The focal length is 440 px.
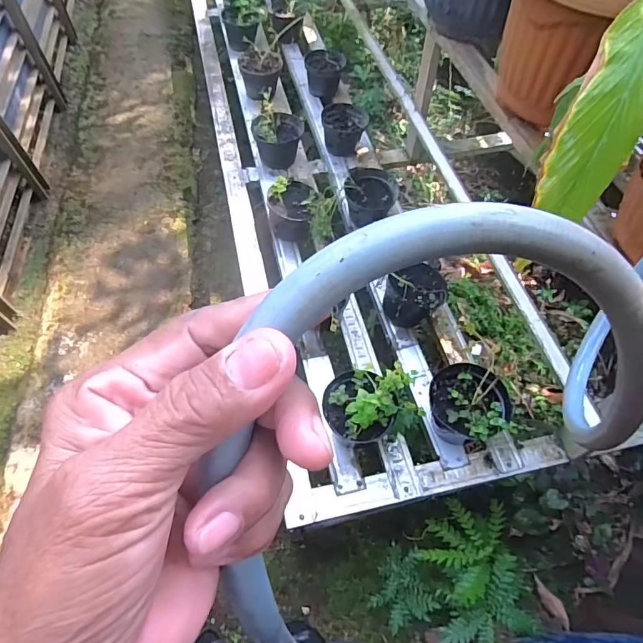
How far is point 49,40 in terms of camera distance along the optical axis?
83.14 inches

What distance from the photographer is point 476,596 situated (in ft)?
3.415

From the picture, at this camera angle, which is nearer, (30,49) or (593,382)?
(593,382)

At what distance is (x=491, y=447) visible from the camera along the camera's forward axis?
42.02 inches

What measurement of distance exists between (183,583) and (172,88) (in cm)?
247.7

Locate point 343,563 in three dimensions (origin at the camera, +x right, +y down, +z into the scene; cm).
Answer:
(6.0, 67.3, 122.5)

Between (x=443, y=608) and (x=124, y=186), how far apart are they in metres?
1.882

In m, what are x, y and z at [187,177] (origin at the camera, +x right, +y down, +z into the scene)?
(-0.593, -0.638, 1.954)

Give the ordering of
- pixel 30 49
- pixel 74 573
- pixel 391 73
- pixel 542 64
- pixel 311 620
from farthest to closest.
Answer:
pixel 30 49 > pixel 391 73 > pixel 311 620 > pixel 542 64 > pixel 74 573

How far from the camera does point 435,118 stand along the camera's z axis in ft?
7.048

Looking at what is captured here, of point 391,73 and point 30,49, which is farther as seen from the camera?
point 30,49

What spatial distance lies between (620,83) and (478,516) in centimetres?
102.5

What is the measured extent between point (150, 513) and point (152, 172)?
2.066 meters

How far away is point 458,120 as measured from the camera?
2.038 m

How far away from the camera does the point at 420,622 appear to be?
1.152 m

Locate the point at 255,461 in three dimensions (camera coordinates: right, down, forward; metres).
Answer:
(-0.021, 0.044, 0.137)

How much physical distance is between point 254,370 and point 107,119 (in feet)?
7.691

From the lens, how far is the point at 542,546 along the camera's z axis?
123.7cm

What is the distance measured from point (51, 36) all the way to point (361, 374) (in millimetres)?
2344

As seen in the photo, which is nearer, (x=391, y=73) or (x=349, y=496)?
(x=349, y=496)

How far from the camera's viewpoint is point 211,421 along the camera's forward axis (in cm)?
11.5

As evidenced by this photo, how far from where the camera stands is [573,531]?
4.179ft

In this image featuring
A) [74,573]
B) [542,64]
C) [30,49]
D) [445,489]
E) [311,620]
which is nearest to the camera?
[74,573]
